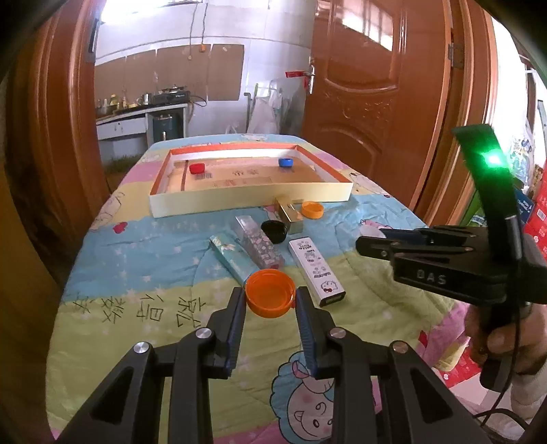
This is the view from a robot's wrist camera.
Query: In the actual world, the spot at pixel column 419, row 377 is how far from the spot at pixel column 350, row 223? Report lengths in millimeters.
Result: Just about 245 mm.
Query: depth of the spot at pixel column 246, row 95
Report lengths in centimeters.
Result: Approximately 180.4 cm.
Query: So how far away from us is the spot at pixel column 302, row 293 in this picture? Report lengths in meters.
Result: Roughly 0.112 m.
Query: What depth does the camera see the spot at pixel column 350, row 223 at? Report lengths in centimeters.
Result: I'd say 27.5 cm.
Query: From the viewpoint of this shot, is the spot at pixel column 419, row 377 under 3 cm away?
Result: No
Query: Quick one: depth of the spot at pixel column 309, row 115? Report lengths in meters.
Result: Roughly 1.040 m from the viewpoint.
